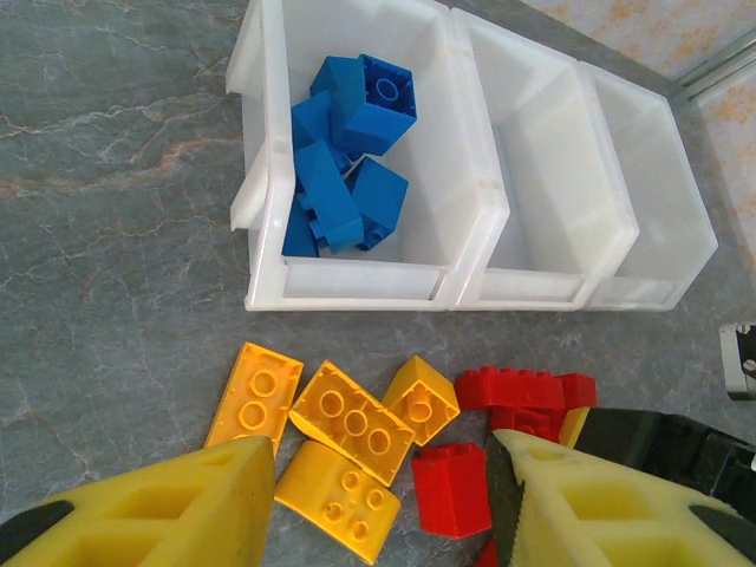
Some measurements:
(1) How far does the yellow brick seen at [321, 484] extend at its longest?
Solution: 2.3 inches.
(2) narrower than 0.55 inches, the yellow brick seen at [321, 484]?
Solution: No.
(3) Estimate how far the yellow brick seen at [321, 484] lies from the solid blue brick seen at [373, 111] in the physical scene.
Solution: 7.3 inches.
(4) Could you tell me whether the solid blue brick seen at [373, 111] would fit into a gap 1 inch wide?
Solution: No.
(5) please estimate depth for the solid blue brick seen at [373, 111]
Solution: 9.3 inches.
